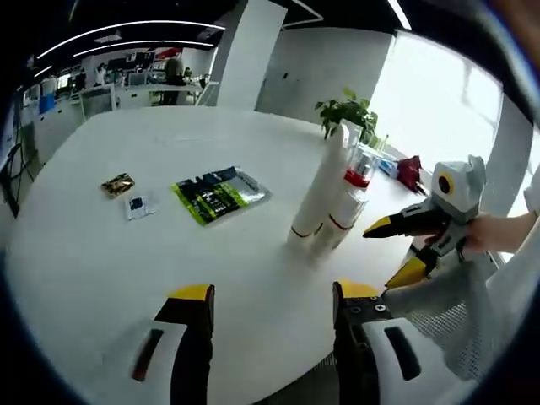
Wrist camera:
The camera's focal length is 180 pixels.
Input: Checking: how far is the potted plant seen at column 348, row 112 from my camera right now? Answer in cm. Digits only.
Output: 80.0
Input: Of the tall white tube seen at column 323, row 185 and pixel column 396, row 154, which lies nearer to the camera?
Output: tall white tube seen at column 323, row 185
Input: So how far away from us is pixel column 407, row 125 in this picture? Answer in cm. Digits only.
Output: 163.7
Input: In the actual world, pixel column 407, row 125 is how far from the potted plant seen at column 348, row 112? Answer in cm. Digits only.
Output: 164.9
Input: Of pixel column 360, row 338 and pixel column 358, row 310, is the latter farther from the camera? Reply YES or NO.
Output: YES.
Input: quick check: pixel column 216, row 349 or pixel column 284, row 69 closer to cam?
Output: pixel column 216, row 349
